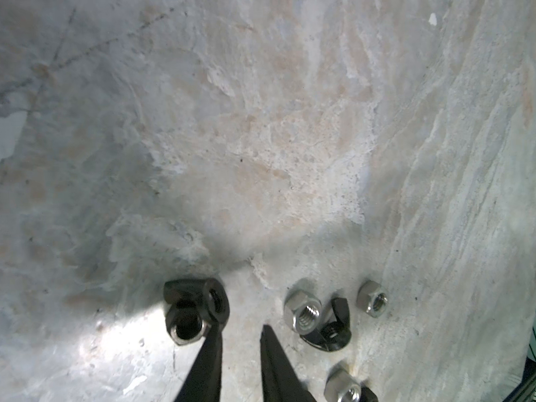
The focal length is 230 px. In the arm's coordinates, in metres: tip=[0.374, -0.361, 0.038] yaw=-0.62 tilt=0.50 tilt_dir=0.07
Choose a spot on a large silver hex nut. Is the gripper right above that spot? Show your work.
Large silver hex nut: at (336, 388)
Going straight down, the gripper lands at: (224, 311)
Error right in the picture ≈ 0.086 m
Error up in the picture ≈ -0.081 m
Picture right, in the arm's axes = (cos(yaw), sin(yaw)) = (cos(-0.62), sin(-0.62)) = (0.814, -0.581)
Picture up, in the arm's axes = (-sin(yaw), cos(yaw)) = (0.581, 0.814)
Move = error right × picture right + error up × picture up = 0.086 × (0.814, -0.581) + (-0.081) × (0.581, 0.814) = (0.023, -0.116) m
Target = tip + move = (0.374, -0.361) + (0.023, -0.116) = (0.397, -0.477) m
Length of the move = √(0.023² + (-0.116)²) = 0.118 m
Lined up (within 0.02 m)? 0.118 ≥ 0.02, so no
